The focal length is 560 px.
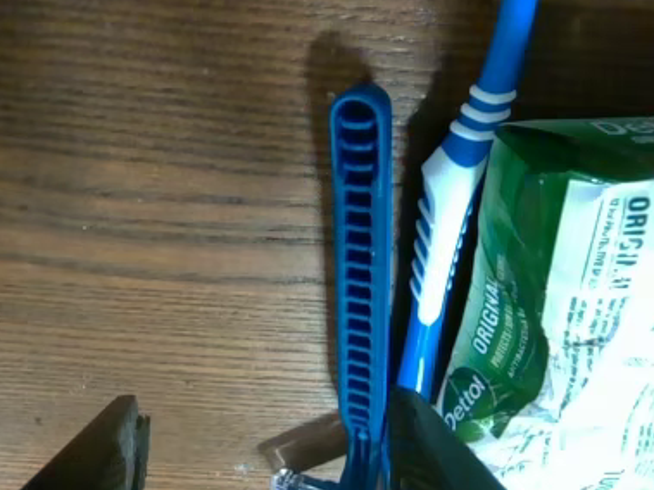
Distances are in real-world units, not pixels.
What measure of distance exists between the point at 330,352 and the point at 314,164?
0.167 ft

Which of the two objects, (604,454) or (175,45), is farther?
(604,454)

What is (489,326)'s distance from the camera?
12.4 centimetres

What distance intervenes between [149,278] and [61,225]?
2.3cm

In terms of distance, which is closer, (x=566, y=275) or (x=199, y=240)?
(x=566, y=275)

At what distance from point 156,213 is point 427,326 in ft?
0.21

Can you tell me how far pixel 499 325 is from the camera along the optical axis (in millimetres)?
121

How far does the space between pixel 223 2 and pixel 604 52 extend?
0.07 metres

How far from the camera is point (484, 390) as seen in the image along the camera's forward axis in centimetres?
12.6

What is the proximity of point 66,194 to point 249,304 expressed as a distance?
4.9 cm

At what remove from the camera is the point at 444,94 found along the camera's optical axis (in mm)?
115

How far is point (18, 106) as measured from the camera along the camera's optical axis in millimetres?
104

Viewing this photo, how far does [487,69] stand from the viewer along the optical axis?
0.341ft

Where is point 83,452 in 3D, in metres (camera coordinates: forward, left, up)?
(0.069, 0.031, -0.027)

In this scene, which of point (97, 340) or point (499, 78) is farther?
point (97, 340)

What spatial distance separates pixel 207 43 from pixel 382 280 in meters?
0.06

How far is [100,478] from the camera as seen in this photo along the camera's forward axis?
0.07 m

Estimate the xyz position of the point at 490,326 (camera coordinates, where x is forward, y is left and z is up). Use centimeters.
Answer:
(12.4, -3.3, -1.7)

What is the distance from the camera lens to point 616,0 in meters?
0.11

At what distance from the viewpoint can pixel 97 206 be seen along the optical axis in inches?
4.61

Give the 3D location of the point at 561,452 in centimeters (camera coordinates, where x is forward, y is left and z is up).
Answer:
(12.5, -4.7, -4.3)
